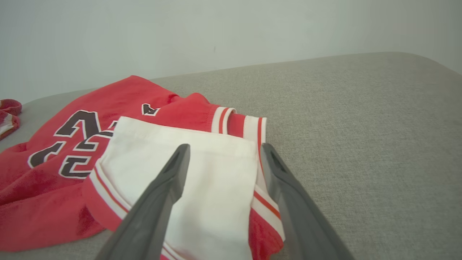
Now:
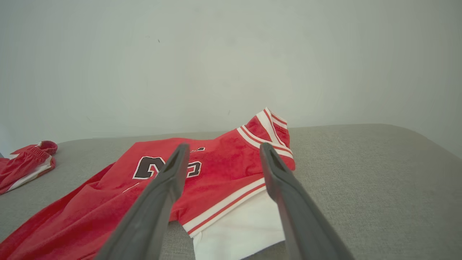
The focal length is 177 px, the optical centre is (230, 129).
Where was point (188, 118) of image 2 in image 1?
[169, 62]
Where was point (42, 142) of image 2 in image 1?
[3, 101]
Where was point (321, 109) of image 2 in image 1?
[322, 39]
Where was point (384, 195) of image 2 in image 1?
[398, 126]
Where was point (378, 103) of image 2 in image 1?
[388, 30]
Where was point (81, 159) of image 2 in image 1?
[46, 114]
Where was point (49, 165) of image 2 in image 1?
[11, 125]
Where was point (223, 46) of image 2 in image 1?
out of view
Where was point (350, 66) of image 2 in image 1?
out of view
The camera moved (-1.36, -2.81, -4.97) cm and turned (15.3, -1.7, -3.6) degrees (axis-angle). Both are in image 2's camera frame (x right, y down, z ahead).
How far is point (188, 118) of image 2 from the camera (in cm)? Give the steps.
Match in image 1: (169, 62)
Lens distortion: small
Corrected for the turn = (169, 62) rotated by (-15.3, 1.7, 3.6) degrees = (181, 109)
Shift in y = 109 - 118 = -9 px, too small to triangulate
Depth by eye ≈ 61.4 cm
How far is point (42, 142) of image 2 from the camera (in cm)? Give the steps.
Match in image 1: (3, 101)
Lens distortion: too large to triangulate
Depth by eye ≈ 43.8 cm
